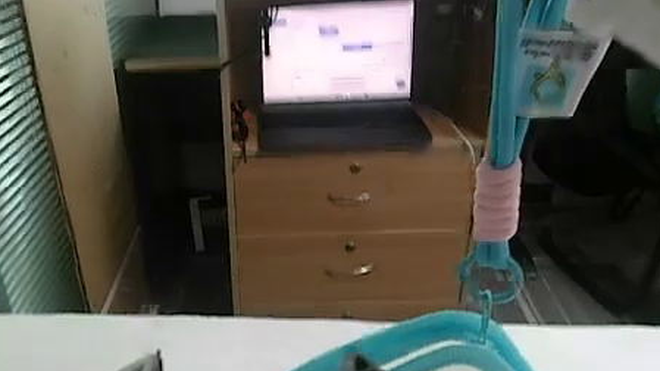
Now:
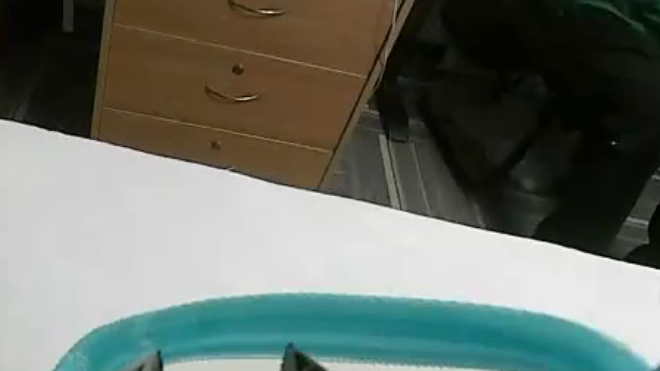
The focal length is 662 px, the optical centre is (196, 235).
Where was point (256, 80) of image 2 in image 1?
[368, 253]
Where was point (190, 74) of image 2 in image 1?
[309, 261]
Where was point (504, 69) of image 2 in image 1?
[618, 194]
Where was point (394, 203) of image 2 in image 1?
hidden
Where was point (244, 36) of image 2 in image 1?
[348, 220]
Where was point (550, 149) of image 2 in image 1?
out of view
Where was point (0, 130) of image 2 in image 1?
[174, 323]
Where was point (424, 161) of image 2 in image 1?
[562, 296]
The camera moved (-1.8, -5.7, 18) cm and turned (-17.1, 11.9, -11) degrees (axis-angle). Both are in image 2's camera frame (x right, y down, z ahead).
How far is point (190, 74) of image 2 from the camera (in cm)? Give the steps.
In image 1: (309, 261)
Lens distortion: small
With the camera's turn undone = (309, 261) rotated by (17.1, -11.9, 11) degrees = (184, 69)
Shift in x = 184 - 190 = -6 px, too small to triangulate
Depth: about 140.2 cm
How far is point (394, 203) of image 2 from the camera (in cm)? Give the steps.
In image 1: hidden, so can't triangulate
Depth: about 188.2 cm
